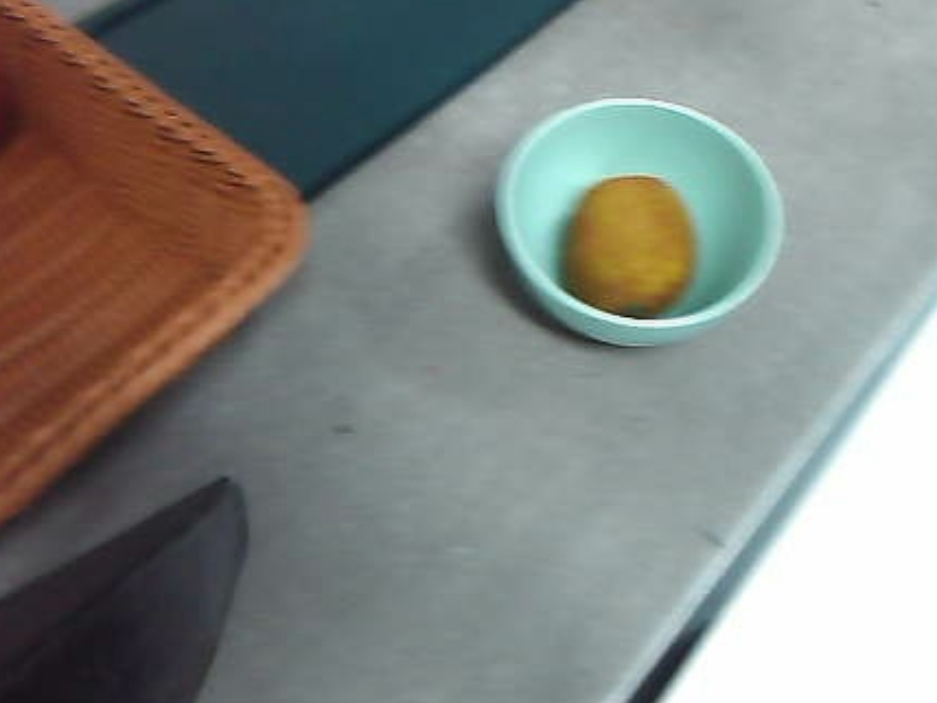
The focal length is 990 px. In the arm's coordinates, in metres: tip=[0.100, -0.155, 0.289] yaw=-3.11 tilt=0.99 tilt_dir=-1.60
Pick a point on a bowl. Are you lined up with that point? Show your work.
Bowl: at (640, 222)
Going straight down, the gripper lands: below the picture
Gap right in the picture ≈ 0.027 m
Gap up in the picture ≈ 0.218 m
Picture right, in the arm's axes = (cos(yaw), sin(yaw)) = (cos(-3.11), sin(-3.11)) = (-1.000, -0.032)
Picture up, in the arm's axes = (-sin(yaw), cos(yaw)) = (0.032, -1.000)
Move = gap right · picture right + gap up · picture up = 0.027 · (-1.000, -0.032) + 0.218 · (0.032, -1.000) = (-0.020, -0.219) m
Goal = tip + move = (0.100, -0.155) + (-0.020, -0.219) = (0.080, -0.374) m
Distance to move = √((-0.020)² + (-0.219)²) = 0.220 m
Lined up (within 0.02 m)? 0.220 ≥ 0.02, so no
